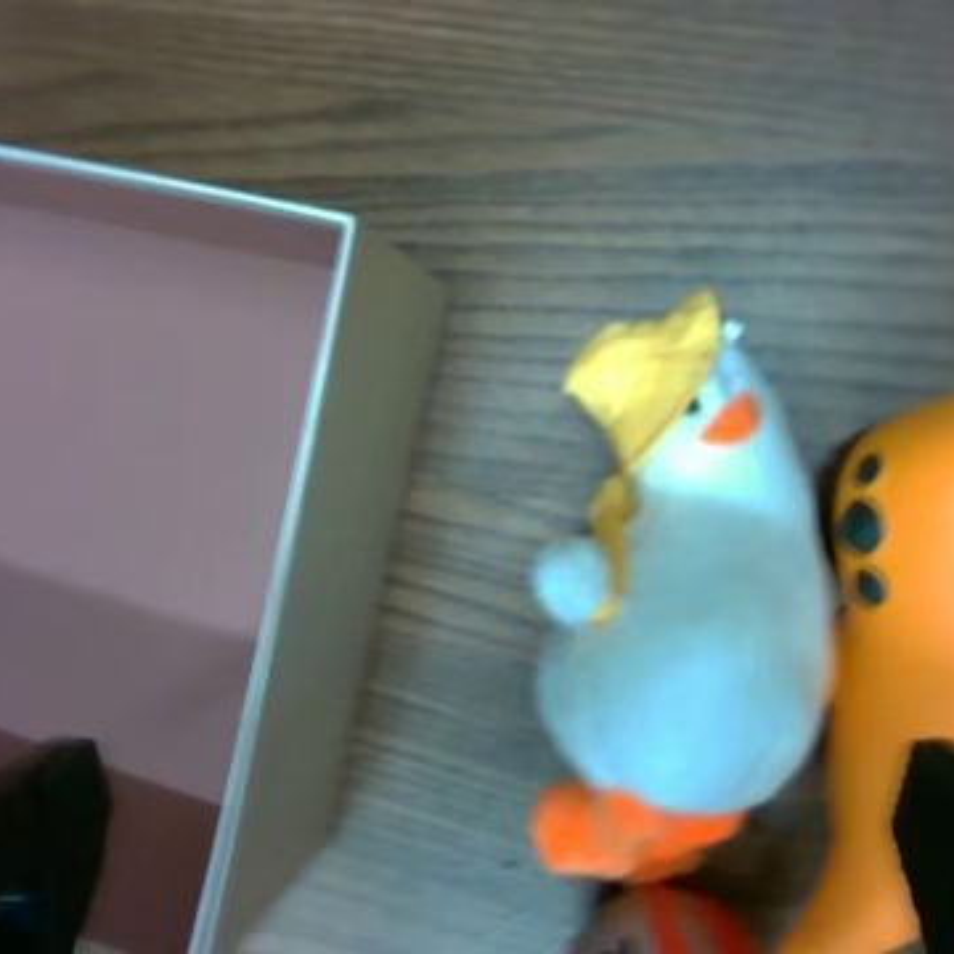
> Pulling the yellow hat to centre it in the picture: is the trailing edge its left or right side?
right
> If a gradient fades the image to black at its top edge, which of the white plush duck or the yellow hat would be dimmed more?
the yellow hat
